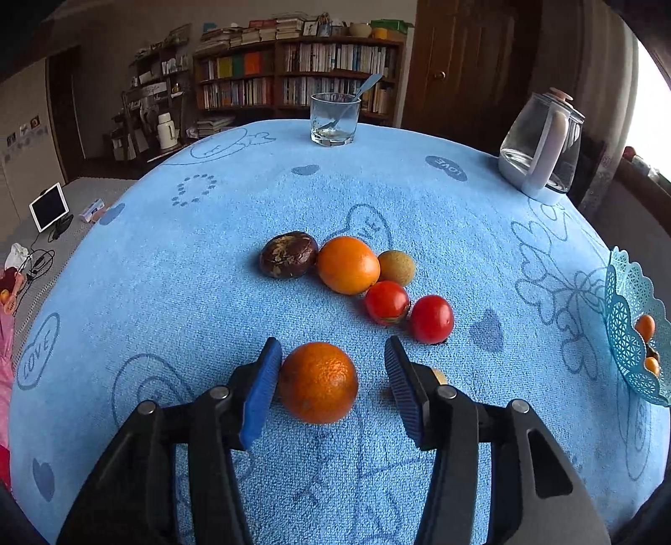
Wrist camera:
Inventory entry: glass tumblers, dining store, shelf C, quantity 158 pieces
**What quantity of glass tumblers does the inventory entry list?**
The entry lists 158 pieces.

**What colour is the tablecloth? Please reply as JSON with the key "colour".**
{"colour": "light blue"}

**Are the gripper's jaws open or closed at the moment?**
The gripper is open, with a clear gap between its two jaws.

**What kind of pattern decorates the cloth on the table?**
The cloth has hearts, swirls and butterfly-like outlines, with the word "LOVE" in some of the hearts.

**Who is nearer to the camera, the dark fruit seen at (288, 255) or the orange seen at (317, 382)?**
The orange is closer to the camera.

